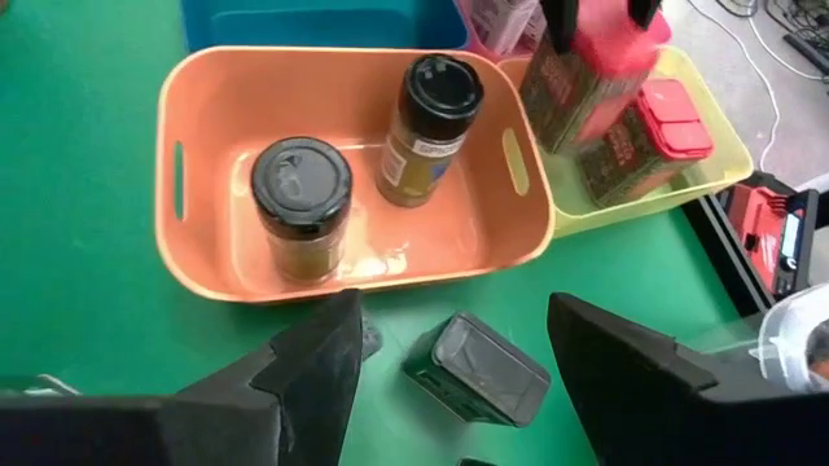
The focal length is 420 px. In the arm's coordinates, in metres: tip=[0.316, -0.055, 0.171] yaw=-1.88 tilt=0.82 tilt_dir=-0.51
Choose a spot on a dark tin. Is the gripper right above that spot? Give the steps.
Dark tin: pixel (479, 376)
Where the gripper would land: (377, 381)
Offset right in the picture ≈ 0.039 m
Offset up in the picture ≈ -0.006 m
Picture right, in the arm's axes = (cos(yaw), sin(yaw)) = (cos(-1.88), sin(-1.88)) = (-0.304, -0.953)
Picture up, in the arm's axes = (-sin(yaw), cos(yaw)) = (0.953, -0.304)
Move = offset right * picture right + offset up * picture up = 0.039 * (-0.304, -0.953) + (-0.006) * (0.953, -0.304) = (-0.018, -0.035) m
New position = tip + move = (0.316, -0.055) + (-0.018, -0.035) = (0.298, -0.090) m
Distance to move = sqrt((-0.018)^2 + (-0.035)^2) = 0.039 m
Lined up (within 0.02 m)? 0.039 >= 0.02, so no
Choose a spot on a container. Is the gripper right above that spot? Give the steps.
Container: pixel (584, 78)
Where the gripper would land: (377, 381)
Offset right in the picture ≈ 0.106 m
Offset up in the picture ≈ 0.166 m
Picture right, in the arm's axes = (cos(yaw), sin(yaw)) = (cos(-1.88), sin(-1.88)) = (-0.304, -0.953)
Picture up, in the arm's axes = (-sin(yaw), cos(yaw)) = (0.953, -0.304)
Move = offset right * picture right + offset up * picture up = 0.106 * (-0.304, -0.953) + 0.166 * (0.953, -0.304) = (0.126, -0.151) m
New position = tip + move = (0.316, -0.055) + (0.126, -0.151) = (0.442, -0.206) m
Distance to move = sqrt(0.126^2 + (-0.151)^2) = 0.197 m
Lined up (within 0.02 m)? 0.197 >= 0.02, so no
